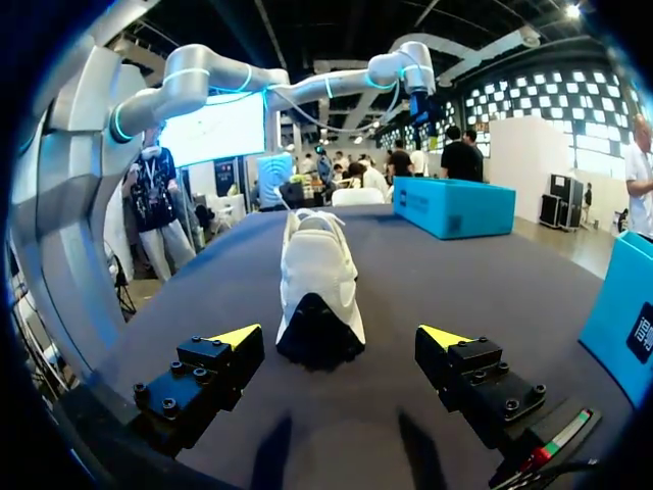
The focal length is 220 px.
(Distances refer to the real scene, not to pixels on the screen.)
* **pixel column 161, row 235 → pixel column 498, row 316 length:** 193.4 centimetres.
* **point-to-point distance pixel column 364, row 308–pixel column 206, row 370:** 22.5 centimetres.
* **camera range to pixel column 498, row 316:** 21.7 centimetres.
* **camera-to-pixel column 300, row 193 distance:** 267.3 centimetres.
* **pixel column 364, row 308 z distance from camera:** 26.9 centimetres.
